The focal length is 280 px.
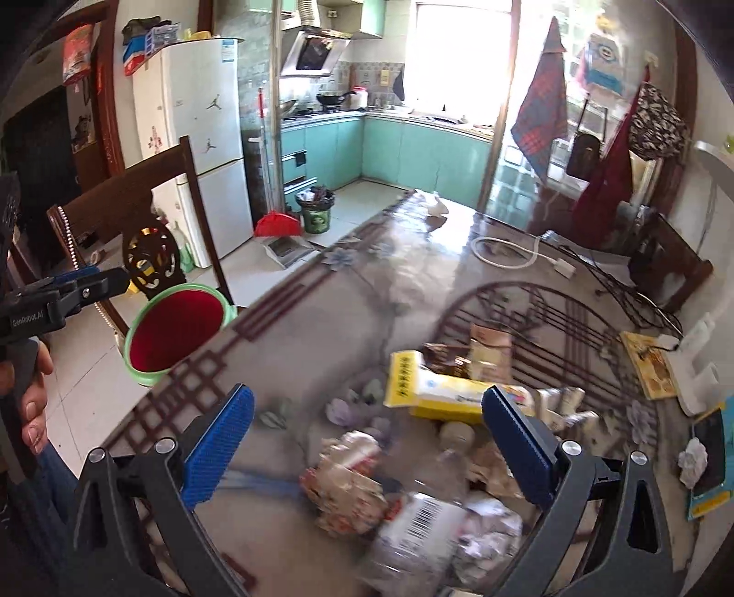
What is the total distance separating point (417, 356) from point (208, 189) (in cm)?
166.5

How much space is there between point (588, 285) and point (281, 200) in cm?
173.8

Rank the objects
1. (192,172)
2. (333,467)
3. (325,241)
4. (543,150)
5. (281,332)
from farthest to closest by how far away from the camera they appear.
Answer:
(325,241), (543,150), (192,172), (281,332), (333,467)

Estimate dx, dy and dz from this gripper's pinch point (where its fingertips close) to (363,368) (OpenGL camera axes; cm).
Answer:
(-0.7, -3.1, -18.9)

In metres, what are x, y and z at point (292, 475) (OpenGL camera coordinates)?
(-0.070, -0.155, -0.226)

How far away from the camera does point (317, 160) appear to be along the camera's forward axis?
2133mm

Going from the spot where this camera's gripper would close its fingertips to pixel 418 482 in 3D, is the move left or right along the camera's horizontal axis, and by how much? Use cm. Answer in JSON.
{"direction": "right", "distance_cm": 4.0}

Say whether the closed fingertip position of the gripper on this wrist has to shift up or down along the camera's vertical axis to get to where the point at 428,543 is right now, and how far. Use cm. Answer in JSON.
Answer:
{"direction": "down", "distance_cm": 12.5}

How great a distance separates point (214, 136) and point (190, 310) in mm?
1293

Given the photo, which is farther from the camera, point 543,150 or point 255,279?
point 255,279

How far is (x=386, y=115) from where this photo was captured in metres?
2.264

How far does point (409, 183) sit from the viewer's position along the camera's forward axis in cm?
262.6

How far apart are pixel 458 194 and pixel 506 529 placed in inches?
107.21

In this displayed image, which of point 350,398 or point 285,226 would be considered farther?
point 285,226

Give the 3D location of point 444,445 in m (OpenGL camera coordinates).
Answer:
(0.072, -0.128, -0.239)

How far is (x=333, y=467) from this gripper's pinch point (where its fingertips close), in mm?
107

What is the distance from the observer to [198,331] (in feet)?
1.895

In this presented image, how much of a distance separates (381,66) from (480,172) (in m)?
1.732

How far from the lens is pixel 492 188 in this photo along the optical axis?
1.039m

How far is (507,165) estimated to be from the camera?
3.076 ft

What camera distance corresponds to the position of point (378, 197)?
2505 millimetres

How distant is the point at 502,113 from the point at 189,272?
77.22 inches

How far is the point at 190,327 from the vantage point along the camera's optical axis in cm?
56.2

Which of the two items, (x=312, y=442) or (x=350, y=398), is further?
(x=350, y=398)

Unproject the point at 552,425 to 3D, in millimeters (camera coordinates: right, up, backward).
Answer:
(188, -118, -226)

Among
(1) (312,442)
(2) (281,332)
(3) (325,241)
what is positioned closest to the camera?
(1) (312,442)

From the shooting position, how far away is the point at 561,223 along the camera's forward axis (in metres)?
0.884
